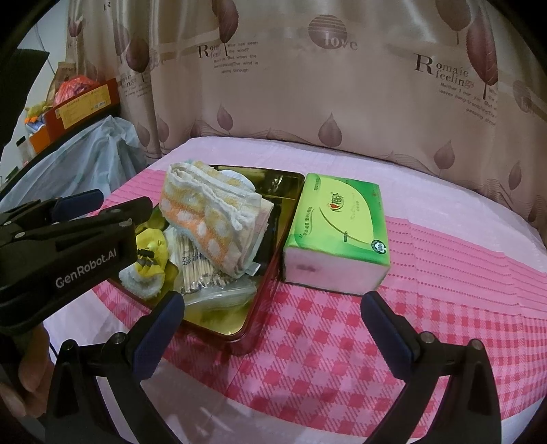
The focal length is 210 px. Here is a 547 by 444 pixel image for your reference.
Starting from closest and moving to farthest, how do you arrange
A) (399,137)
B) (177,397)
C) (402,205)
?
(177,397) < (402,205) < (399,137)

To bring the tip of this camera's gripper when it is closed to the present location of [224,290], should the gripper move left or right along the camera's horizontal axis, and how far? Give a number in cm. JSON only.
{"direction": "left", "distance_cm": 4.1}

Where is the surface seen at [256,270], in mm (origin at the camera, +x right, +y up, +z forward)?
(-14, -33, 178)

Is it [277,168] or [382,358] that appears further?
[277,168]

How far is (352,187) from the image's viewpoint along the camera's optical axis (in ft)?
0.75

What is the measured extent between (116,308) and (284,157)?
0.41 m

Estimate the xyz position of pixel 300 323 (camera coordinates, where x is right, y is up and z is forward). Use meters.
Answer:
(0.026, -0.086, 0.181)

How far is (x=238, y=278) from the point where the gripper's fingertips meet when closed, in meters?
0.05

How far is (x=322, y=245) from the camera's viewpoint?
0.557 feet

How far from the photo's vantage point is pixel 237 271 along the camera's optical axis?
0.541ft

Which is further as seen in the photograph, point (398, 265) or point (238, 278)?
point (398, 265)

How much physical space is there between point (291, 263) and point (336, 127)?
36.1 centimetres

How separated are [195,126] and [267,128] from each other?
0.27 m

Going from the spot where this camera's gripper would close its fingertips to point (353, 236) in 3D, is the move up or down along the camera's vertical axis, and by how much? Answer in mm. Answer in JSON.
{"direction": "up", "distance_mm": 32}

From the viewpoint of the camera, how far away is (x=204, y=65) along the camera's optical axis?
414 mm

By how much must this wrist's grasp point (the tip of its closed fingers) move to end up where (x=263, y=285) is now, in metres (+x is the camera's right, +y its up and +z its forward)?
(-0.008, -0.005, 0.030)

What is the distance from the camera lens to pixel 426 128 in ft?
1.04

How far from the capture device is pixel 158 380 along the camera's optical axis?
0.14 metres

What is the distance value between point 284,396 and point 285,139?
0.50m

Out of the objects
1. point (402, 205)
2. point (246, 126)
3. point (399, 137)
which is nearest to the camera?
point (402, 205)

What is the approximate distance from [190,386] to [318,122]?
50.1 cm

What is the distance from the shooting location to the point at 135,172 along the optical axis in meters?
0.78

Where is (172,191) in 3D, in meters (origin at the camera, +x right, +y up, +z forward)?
(-0.095, 0.038, 0.181)

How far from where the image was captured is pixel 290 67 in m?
0.35

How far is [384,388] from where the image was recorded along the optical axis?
0.410 ft

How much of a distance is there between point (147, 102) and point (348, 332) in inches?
28.71

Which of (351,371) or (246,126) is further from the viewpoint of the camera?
(246,126)
